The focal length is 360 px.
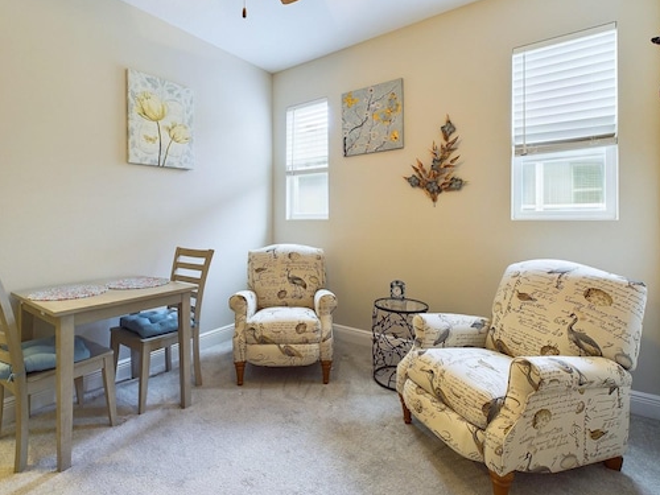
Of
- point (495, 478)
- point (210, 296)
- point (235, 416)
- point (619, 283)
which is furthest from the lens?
point (210, 296)

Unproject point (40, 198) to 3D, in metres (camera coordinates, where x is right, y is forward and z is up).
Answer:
(-1.80, 2.09, 0.31)

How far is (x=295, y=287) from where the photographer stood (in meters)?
3.05

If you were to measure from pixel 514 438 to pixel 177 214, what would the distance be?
2.64m

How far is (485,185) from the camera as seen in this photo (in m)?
2.66

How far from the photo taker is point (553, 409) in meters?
1.55

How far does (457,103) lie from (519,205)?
0.88m

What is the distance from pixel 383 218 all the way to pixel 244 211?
1.37 meters

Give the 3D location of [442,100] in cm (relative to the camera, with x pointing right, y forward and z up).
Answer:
(87, 280, 115)

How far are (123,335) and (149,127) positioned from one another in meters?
1.54

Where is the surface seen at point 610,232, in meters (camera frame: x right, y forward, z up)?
(1.68, 2.29, 0.10)

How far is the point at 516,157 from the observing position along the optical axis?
256 cm

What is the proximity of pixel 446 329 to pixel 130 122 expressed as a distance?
8.41 feet

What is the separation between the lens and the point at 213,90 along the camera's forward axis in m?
3.12

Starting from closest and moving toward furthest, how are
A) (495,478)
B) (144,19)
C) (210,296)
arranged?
(495,478)
(144,19)
(210,296)

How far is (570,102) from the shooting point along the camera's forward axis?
7.77ft

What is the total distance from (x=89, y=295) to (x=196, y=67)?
211 centimetres

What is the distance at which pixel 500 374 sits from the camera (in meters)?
1.75

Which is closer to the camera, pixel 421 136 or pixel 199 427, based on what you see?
pixel 199 427

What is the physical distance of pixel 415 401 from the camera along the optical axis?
1.91 metres

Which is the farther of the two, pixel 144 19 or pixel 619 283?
pixel 144 19

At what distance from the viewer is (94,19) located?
2287 mm

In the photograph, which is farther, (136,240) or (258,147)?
(258,147)
